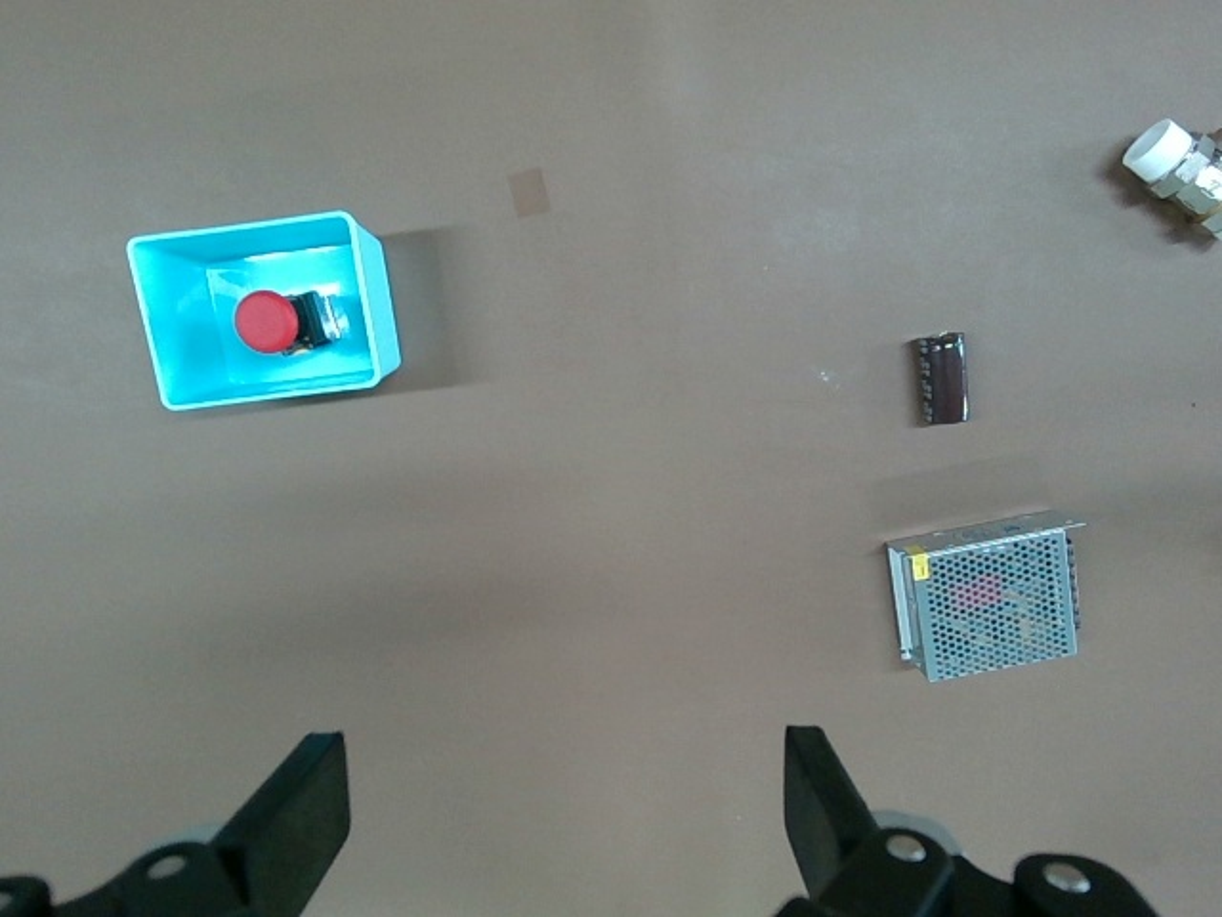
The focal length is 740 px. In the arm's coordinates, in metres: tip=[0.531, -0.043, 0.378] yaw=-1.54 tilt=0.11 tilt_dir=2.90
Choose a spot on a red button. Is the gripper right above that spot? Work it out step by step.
Red button: pixel (264, 321)
Where the gripper would land: (618, 446)
Gap right in the picture: about -0.217 m
Gap up in the picture: about 0.095 m
Picture right, in the arm's axes = (cos(yaw), sin(yaw)) = (cos(-1.54), sin(-1.54)) = (0.031, -1.000)
Picture up, in the arm's axes = (-sin(yaw), cos(yaw)) = (1.000, 0.031)
Move = gap right * picture right + gap up * picture up = -0.217 * (0.031, -1.000) + 0.095 * (1.000, 0.031) = (0.088, 0.220) m
Target = tip + move = (0.531, -0.043) + (0.088, 0.220) = (0.619, 0.177) m
Length of the move = sqrt(0.088^2 + 0.220^2) = 0.237 m
Lined up (within 0.02 m)? 0.237 >= 0.02, so no
